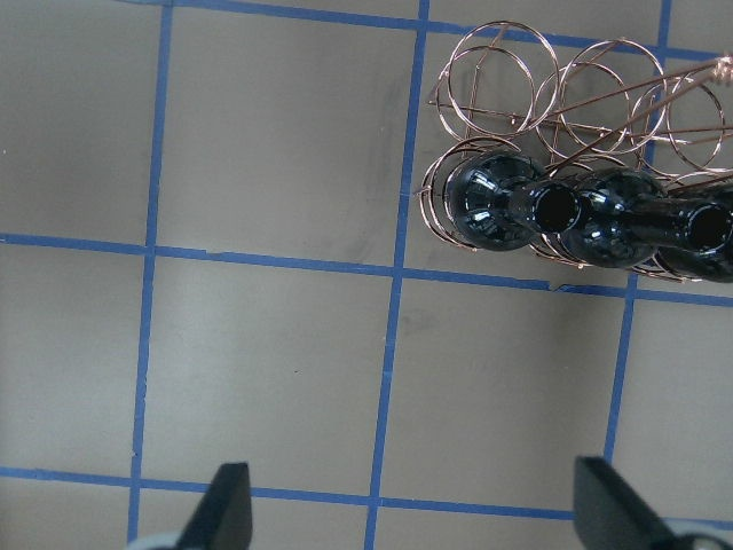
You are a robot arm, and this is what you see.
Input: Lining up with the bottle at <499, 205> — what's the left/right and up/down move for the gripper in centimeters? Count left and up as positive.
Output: (-7.0, 8.1)
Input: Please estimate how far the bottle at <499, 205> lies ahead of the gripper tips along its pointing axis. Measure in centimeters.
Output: 18.7
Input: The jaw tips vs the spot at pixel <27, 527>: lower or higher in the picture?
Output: higher
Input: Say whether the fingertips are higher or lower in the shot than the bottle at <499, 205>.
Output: lower
